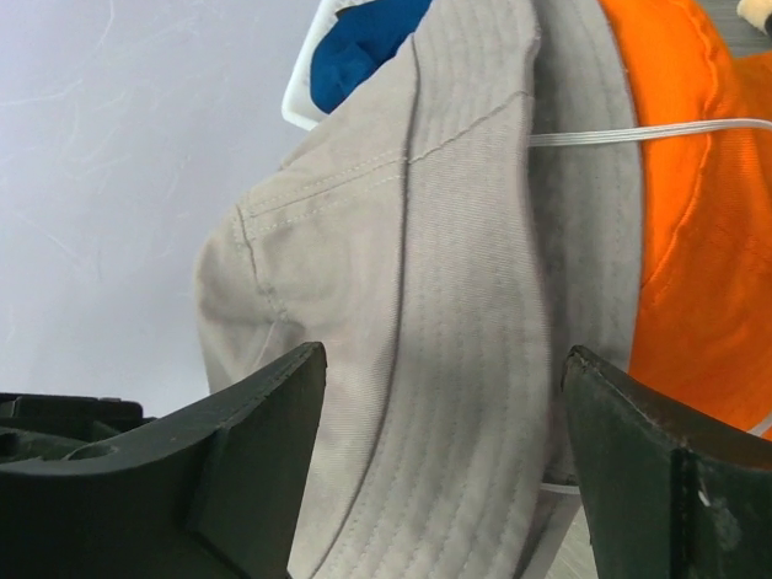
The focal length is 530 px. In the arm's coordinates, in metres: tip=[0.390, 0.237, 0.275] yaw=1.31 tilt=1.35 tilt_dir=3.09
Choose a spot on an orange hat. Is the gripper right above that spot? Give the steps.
Orange hat: at (738, 203)
Spot straight below the gripper: (451, 358)
Error right in the picture ≈ 0.071 m
Error up in the picture ≈ 0.045 m
Picture right, in the arm's axes = (cos(yaw), sin(yaw)) = (cos(1.31), sin(1.31)) = (0.258, 0.966)
Picture up, in the arm's axes = (-sin(yaw), cos(yaw)) = (-0.966, 0.258)
Move = error right * picture right + error up * picture up = 0.071 * (0.258, 0.966) + 0.045 * (-0.966, 0.258) = (-0.025, 0.080) m
New position = tip + move = (0.390, 0.237) + (-0.025, 0.080) = (0.365, 0.317) m
Distance to move = sqrt((-0.025)^2 + 0.080^2) = 0.084 m
Lined up (within 0.02 m)? 0.084 >= 0.02, so no
